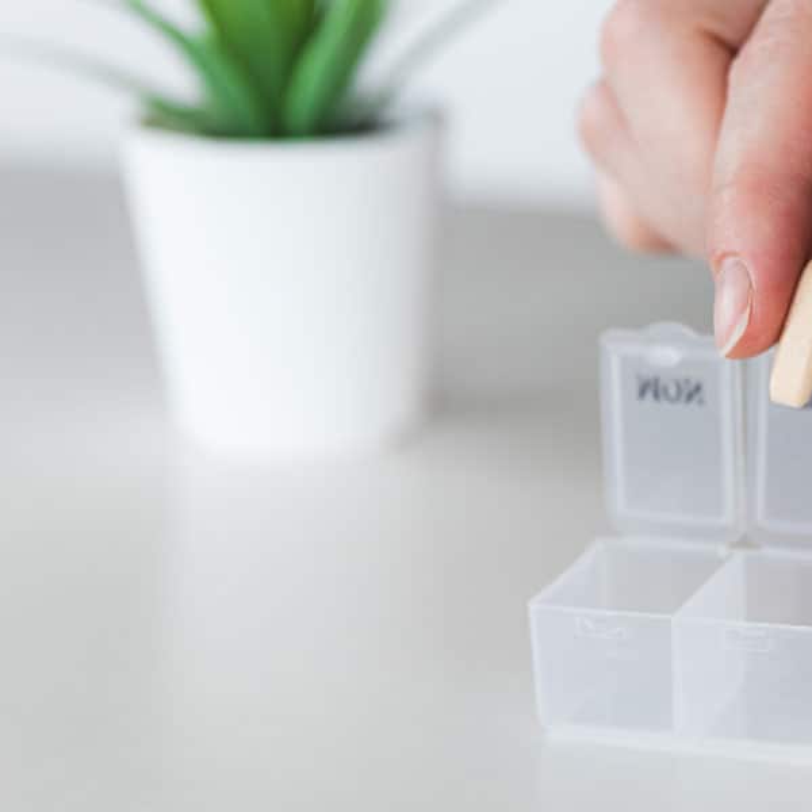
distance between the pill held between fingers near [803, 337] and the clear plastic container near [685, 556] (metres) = 0.045
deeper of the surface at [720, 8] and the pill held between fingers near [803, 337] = surface at [720, 8]
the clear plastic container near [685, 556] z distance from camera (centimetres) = 44.5
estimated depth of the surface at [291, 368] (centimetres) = 52.0
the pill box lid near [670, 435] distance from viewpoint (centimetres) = 46.3
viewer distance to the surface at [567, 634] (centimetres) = 41.7
